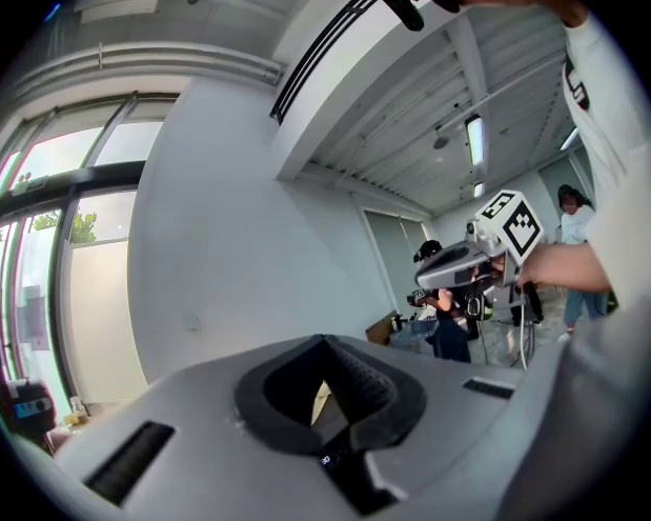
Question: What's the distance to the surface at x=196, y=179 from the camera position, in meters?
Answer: 0.914 m

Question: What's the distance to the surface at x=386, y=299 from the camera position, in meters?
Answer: 1.838 m

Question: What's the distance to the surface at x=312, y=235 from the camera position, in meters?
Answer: 1.448 m

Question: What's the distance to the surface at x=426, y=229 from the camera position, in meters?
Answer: 4.379 m

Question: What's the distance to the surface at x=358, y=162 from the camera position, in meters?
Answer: 1.869 m

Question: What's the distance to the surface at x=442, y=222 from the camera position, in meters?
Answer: 4.467 m

